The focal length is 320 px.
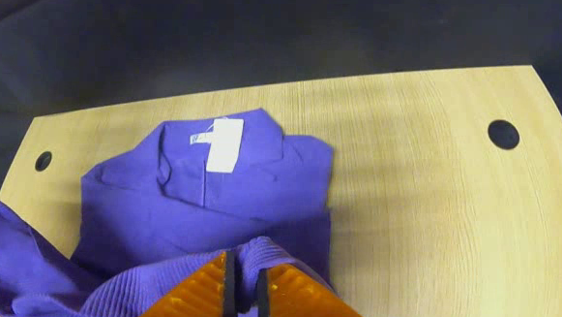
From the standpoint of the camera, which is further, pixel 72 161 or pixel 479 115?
pixel 72 161

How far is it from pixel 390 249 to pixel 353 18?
309mm

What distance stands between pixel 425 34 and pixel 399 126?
15.3cm

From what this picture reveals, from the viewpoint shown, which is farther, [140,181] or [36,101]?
[36,101]

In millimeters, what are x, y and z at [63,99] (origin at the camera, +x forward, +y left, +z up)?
(501, 432, 126)

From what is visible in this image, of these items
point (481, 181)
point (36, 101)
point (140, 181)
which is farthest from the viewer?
point (36, 101)

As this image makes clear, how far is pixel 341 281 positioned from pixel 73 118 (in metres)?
0.627

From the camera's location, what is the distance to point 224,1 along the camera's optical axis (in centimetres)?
29.1

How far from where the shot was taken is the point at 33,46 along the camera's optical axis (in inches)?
12.47

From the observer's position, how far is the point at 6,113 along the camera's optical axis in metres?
0.533

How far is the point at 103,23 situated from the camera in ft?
0.990

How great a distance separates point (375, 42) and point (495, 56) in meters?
0.234

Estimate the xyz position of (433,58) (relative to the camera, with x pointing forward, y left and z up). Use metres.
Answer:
(0.419, -0.243, 0.165)

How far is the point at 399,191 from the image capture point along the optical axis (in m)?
0.378

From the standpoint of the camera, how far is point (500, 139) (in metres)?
0.385

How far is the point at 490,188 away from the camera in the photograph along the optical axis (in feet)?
1.154

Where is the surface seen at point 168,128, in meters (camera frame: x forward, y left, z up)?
(0.489, 0.185, 0.055)

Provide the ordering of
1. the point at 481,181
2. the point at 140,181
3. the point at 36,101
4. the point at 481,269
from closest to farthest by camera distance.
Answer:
the point at 481,269
the point at 481,181
the point at 140,181
the point at 36,101

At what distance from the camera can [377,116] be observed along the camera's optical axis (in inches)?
17.64

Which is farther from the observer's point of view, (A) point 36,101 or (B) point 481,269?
(A) point 36,101

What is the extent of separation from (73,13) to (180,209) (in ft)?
1.043

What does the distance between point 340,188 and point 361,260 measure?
4.26 inches

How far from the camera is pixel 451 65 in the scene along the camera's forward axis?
0.438 m
